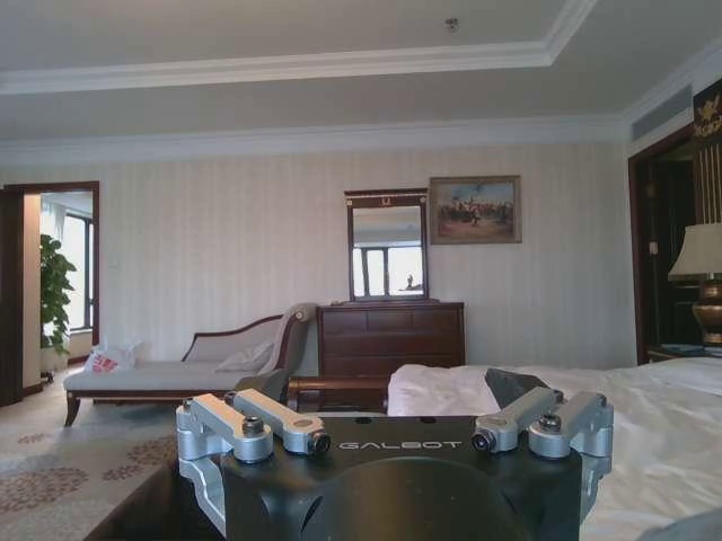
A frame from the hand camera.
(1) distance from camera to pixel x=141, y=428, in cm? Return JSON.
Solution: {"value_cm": 307.8}
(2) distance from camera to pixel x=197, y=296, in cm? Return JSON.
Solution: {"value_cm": 388.3}
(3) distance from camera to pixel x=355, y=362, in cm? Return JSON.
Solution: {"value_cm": 340.6}
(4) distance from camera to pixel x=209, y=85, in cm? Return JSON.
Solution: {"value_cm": 301.3}
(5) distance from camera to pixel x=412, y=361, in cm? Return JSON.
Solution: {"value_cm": 339.8}
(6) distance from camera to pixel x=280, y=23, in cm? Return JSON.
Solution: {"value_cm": 256.4}
